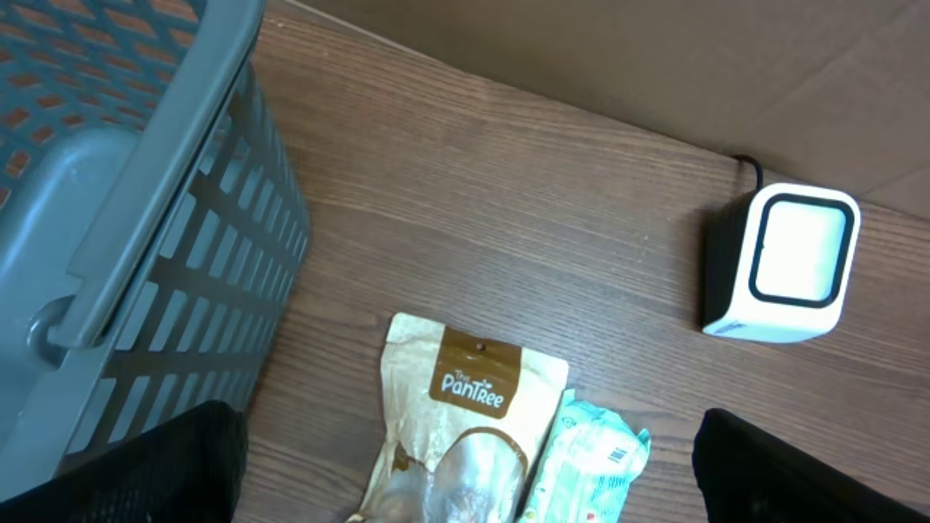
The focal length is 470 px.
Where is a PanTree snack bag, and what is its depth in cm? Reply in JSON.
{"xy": [472, 387], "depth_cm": 36.8}
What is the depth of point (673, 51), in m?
0.370
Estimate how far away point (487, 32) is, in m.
0.417
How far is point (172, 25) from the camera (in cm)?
26.1
